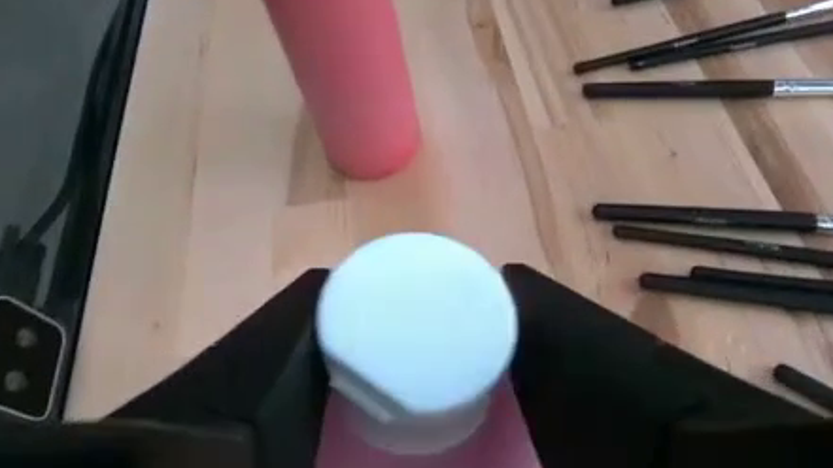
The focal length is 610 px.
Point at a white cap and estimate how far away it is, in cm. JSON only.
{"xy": [416, 306], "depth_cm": 8.4}
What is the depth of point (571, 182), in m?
0.280
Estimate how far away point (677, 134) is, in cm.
28.3
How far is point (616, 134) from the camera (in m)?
0.290
